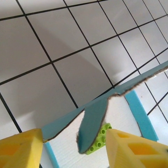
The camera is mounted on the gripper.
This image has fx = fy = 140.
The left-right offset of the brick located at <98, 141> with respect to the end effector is 4.4 centimetres right.
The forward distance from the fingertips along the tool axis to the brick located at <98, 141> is 9.8 centimetres.
